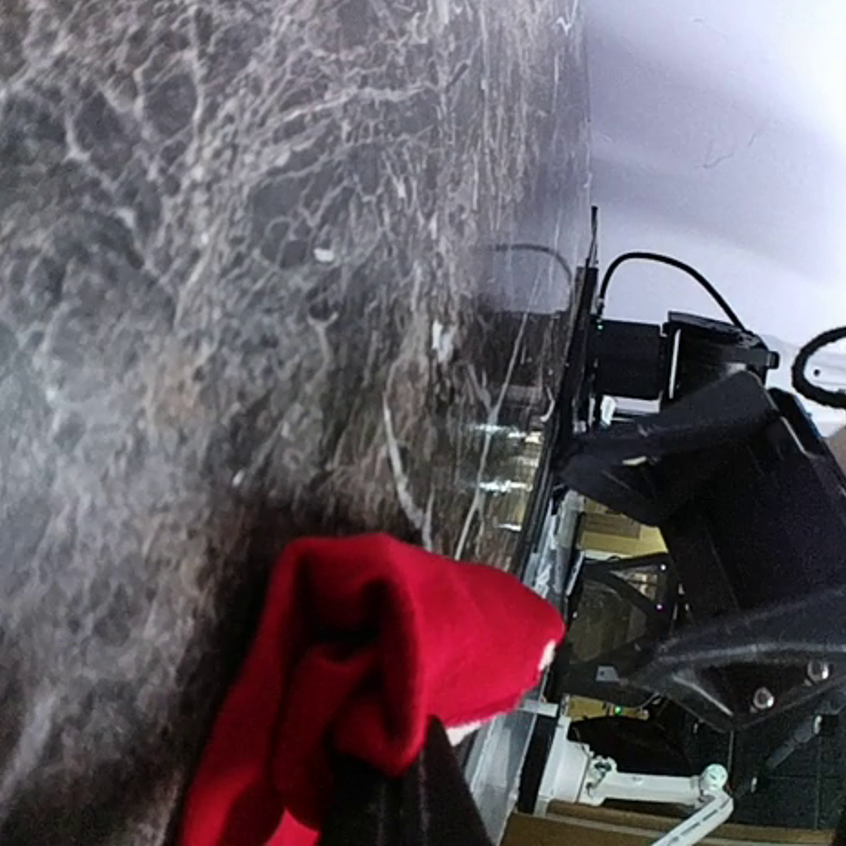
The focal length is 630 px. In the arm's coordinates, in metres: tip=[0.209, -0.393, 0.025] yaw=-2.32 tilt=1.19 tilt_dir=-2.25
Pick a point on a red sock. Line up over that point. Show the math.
Red sock: at (366, 674)
Spot straight below the gripper: (302, 707)
Error right in the picture ≈ -0.008 m (as if seen from straight overhead; perspective puts the point's pixel right of the landing spot)
Error up in the picture ≈ 0.022 m
Picture right, in the arm's axes = (cos(yaw), sin(yaw)) = (cos(-2.32), sin(-2.32)) = (-0.681, -0.732)
Picture up, in the arm's axes = (-sin(yaw), cos(yaw)) = (0.732, -0.681)
Move = error right · picture right + error up · picture up = -0.008 · (-0.681, -0.732) + 0.022 · (0.732, -0.681) = (0.022, -0.009) m
Target = tip + move = (0.209, -0.393) + (0.022, -0.009) = (0.231, -0.402) m
Distance to move = √(0.022² + (-0.009)²) = 0.024 m
Lined up before moving (within 0.02 m)? 0.024 ≥ 0.02, so no
